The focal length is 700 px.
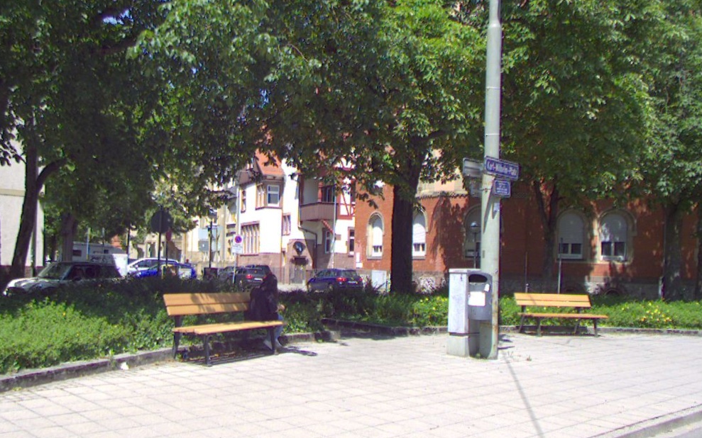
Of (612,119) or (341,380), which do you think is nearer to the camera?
(341,380)

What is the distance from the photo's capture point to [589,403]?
26.5 ft

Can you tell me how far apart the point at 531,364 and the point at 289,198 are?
50.1 m

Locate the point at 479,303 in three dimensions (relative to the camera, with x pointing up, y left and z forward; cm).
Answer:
(-124, -188, 1106)

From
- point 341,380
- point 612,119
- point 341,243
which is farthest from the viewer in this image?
point 341,243

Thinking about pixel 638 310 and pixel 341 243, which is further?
pixel 341 243

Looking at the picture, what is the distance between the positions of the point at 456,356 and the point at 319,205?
4476 centimetres

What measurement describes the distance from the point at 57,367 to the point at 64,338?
65 cm

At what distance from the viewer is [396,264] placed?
20564 mm

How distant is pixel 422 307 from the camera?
14901 mm

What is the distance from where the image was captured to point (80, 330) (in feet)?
25.4

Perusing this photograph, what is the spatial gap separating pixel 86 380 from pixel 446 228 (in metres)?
31.7

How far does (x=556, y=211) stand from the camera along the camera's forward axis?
1380 inches

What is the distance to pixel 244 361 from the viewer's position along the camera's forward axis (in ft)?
28.7

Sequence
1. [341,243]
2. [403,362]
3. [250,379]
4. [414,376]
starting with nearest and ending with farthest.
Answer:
[250,379]
[414,376]
[403,362]
[341,243]

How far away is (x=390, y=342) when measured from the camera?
39.0 feet

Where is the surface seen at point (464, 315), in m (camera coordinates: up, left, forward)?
(-1.45, -1.71, 11.37)

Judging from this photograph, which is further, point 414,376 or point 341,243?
point 341,243

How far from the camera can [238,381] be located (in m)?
7.41

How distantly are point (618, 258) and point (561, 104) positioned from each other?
873 inches

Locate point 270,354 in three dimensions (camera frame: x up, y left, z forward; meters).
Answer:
(-1.77, 1.10, 9.44)

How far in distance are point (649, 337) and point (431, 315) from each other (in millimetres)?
4698

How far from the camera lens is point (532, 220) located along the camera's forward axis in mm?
38312
